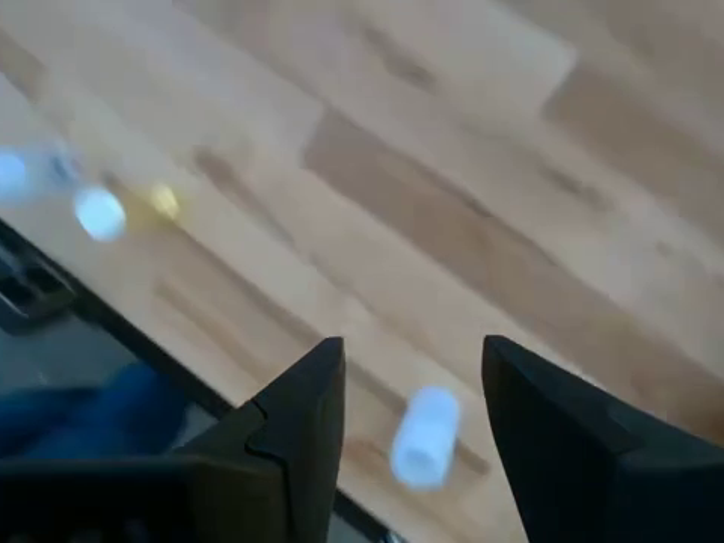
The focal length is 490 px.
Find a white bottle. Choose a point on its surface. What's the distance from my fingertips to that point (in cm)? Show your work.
Where the fingertips would meet: at (422, 355), depth ≈ 10.9 cm
White bottle: at (421, 438), depth ≈ 26.5 cm
Forward = object depth - fingertip depth = 26.5 - 10.9 = 15.6 cm
Right of the fingertips ≈ 1.5 cm
Down from the fingertips ≈ 7.1 cm
Total distance = sqrt(forward^2 + right^2 + down^2) = sqrt(15.6^2 + 1.5^2 + 7.1^2) = 17.2 cm
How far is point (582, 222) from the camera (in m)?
0.265
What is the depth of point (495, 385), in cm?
9.7
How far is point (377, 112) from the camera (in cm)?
27.7
